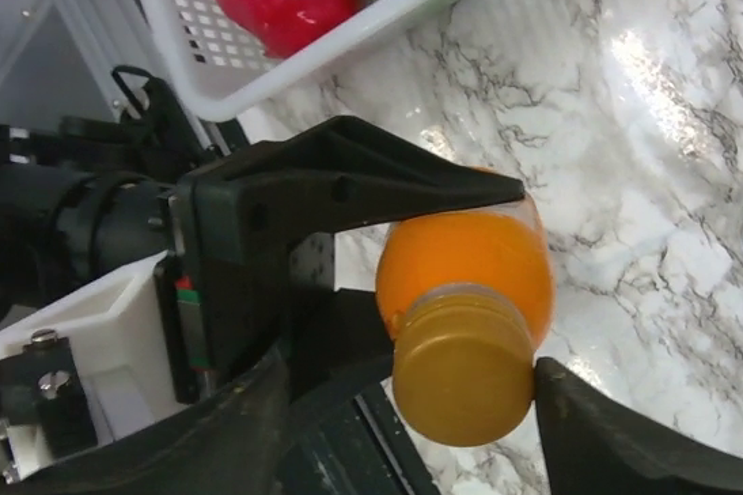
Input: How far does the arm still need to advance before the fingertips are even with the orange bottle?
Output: It's 0.8 inches.
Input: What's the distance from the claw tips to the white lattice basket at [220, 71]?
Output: Looks like 12.8 inches.
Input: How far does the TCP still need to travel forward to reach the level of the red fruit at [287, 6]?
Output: Looks like 10.8 inches.
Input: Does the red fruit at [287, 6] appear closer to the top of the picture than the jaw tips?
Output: Yes.
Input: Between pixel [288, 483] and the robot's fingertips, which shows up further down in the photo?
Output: Pixel [288, 483] is further down in the photo.
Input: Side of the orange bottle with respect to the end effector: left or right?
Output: Right!
